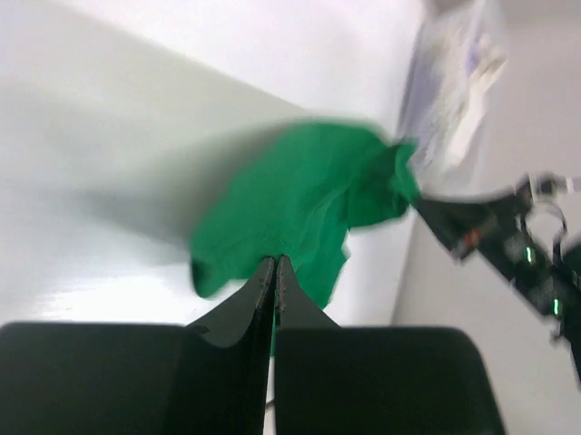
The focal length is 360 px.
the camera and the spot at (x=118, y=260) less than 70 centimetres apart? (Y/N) Y
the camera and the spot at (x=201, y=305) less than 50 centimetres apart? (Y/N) Y
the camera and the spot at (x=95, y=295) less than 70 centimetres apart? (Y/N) Y
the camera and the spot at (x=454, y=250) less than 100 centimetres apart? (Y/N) Y
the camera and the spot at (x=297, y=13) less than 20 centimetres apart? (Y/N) N
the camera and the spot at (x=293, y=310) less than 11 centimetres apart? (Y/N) Y
